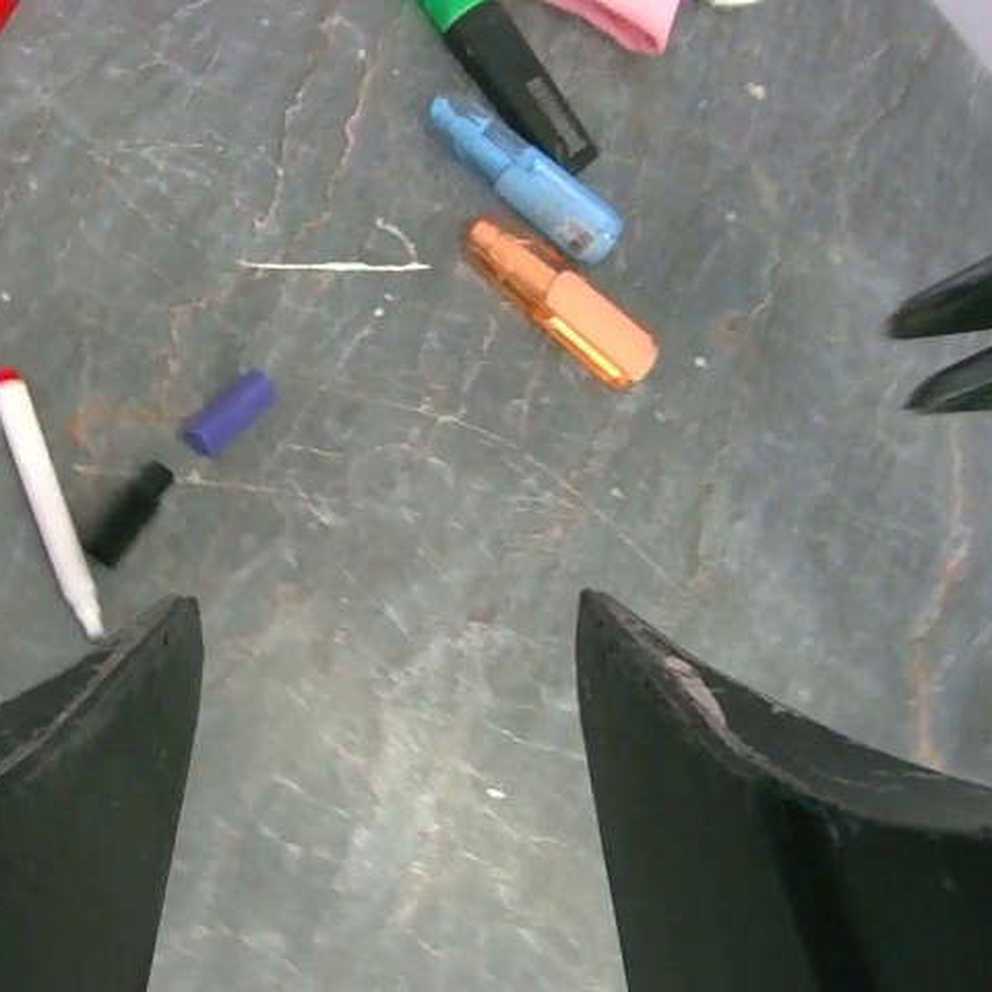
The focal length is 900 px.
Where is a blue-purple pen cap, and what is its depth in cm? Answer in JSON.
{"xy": [240, 404], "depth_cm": 28.5}
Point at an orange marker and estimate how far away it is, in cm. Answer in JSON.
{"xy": [606, 339], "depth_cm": 33.4}
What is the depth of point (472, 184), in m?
0.342
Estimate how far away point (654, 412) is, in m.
0.351
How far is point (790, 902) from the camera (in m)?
0.068
